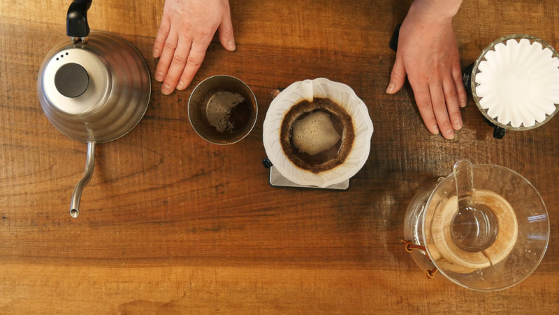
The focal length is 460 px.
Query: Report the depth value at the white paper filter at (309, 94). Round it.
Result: 21 in
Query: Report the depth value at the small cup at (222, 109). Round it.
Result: 22 in
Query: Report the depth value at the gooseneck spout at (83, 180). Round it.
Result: 21 in
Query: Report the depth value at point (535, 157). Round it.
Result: 23 in
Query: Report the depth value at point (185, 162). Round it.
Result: 23 in
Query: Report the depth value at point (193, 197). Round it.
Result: 23 in
